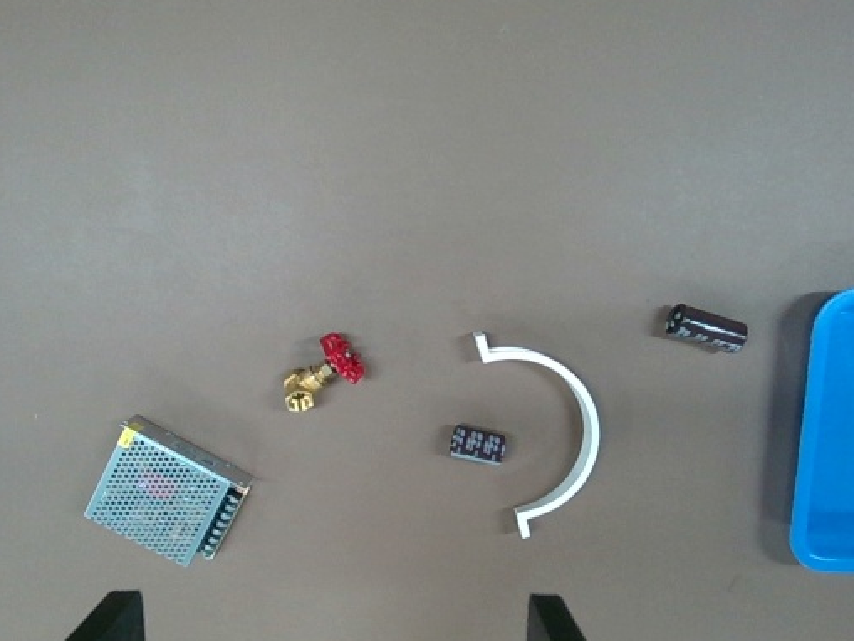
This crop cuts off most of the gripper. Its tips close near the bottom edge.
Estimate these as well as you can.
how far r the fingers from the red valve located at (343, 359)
42.4 centimeters
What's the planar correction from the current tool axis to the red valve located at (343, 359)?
left 2.0 centimeters, then up 4.8 centimeters
